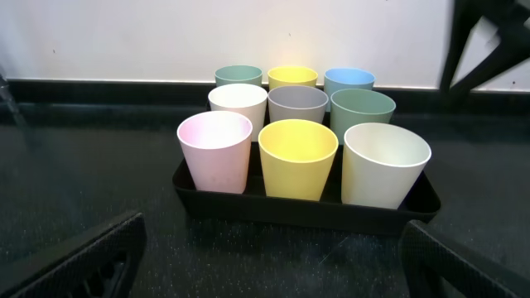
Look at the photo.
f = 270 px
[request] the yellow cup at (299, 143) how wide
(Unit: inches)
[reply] 2.9 inches.
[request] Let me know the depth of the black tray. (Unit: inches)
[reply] 11.1 inches.
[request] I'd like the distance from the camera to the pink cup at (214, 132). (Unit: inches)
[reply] 13.3 inches.
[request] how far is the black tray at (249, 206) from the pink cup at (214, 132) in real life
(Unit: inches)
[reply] 4.3 inches.
